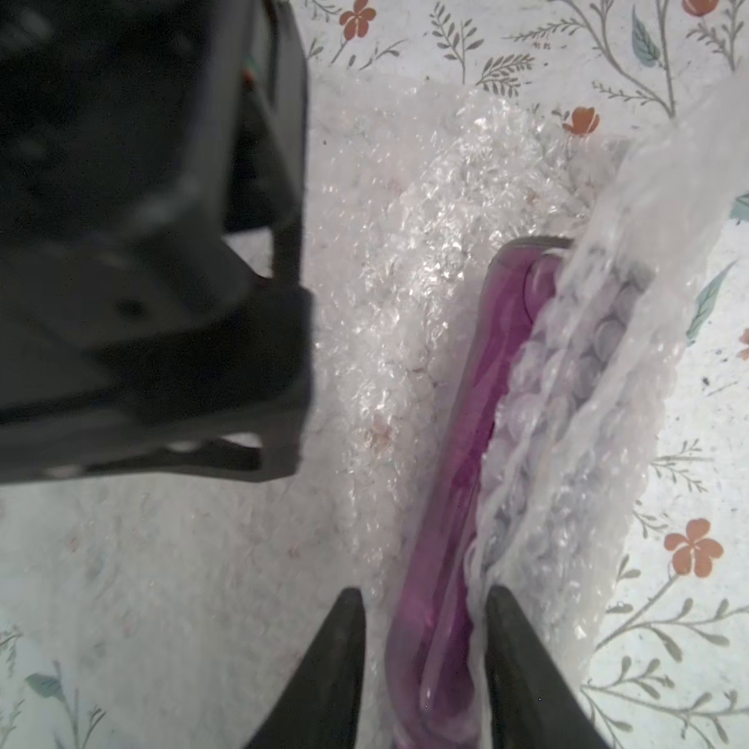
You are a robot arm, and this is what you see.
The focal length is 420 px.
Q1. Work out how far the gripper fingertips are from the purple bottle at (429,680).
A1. 0.027m, roughly.

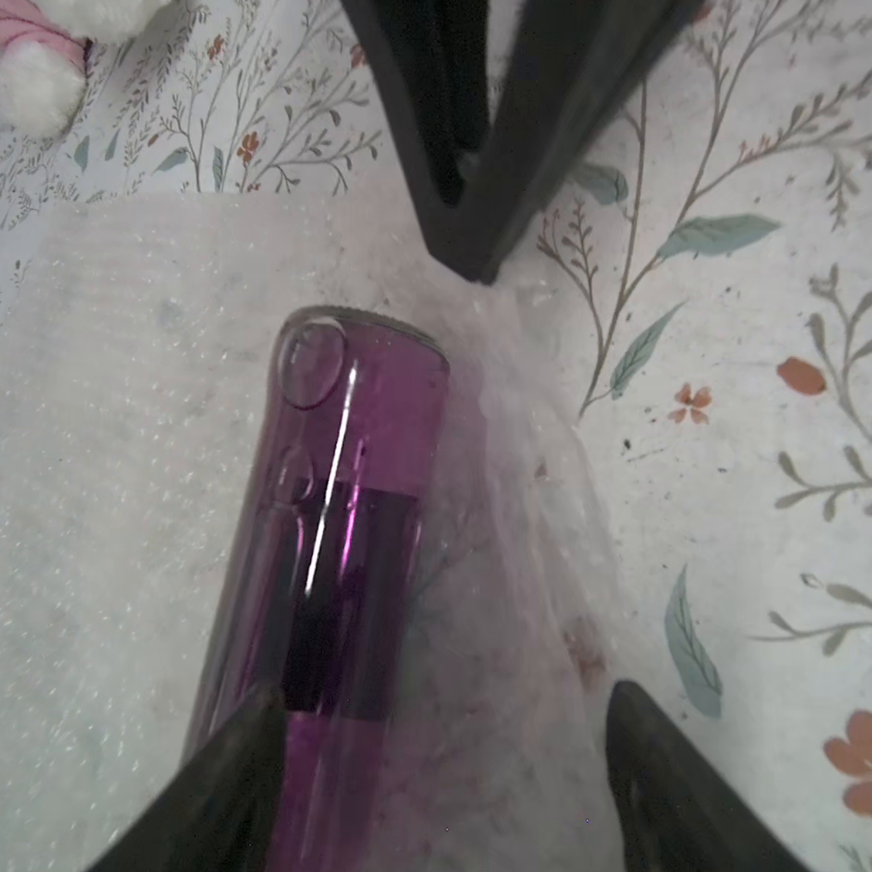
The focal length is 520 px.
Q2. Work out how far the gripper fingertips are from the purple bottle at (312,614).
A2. 0.050m, roughly.

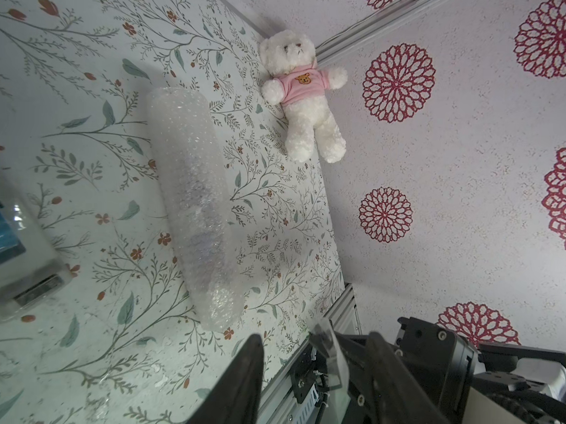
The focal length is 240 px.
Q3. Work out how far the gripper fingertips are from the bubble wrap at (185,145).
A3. 0.287m, roughly.

